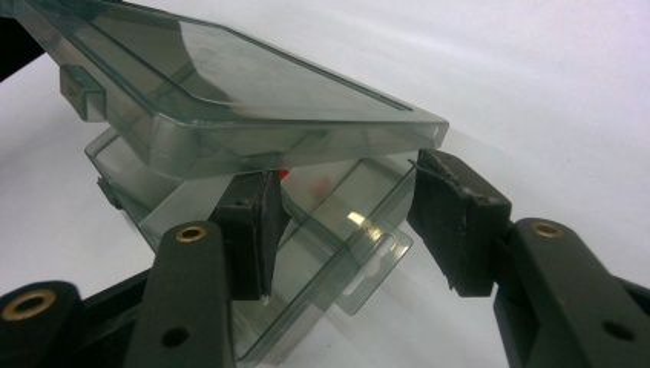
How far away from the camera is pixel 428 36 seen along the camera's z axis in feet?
0.853

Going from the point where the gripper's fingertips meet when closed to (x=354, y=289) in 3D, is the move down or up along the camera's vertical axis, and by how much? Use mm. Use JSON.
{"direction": "down", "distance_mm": 37}

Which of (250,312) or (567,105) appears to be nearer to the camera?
(250,312)

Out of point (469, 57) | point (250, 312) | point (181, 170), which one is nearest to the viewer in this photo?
point (181, 170)

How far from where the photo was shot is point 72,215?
260mm

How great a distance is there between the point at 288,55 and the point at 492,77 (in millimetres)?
167

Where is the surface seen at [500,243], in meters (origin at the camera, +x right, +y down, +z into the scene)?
(0.040, 0.014, 0.076)

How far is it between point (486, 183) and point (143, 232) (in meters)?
0.170

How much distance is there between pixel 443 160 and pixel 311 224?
0.369 feet

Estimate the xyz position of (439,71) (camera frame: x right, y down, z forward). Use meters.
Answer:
(0.082, -0.080, 0.237)

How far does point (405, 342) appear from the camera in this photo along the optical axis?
0.154m

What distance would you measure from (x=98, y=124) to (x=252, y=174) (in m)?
0.303

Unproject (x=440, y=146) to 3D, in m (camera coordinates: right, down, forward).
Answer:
(0.072, -0.023, 0.206)

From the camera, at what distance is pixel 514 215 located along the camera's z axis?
0.172 meters

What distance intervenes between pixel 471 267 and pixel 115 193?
0.678 ft

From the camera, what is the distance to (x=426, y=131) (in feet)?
0.557

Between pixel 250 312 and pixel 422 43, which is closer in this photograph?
pixel 250 312

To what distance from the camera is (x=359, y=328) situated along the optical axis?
163mm

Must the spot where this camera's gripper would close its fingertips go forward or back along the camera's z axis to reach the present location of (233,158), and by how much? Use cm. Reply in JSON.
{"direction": "back", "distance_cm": 2.4}

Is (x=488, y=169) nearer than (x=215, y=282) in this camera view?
No

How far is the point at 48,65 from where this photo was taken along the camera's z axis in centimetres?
42.9

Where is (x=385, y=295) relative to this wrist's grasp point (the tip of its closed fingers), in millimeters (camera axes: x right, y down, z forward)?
(22, 50, 56)

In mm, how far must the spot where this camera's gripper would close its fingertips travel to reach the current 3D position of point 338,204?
90

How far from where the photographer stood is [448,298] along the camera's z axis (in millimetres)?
160

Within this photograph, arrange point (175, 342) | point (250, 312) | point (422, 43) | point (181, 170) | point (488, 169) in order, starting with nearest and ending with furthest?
1. point (175, 342)
2. point (181, 170)
3. point (250, 312)
4. point (488, 169)
5. point (422, 43)

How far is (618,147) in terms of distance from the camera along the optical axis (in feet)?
0.570

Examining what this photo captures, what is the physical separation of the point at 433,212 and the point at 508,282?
0.028 m
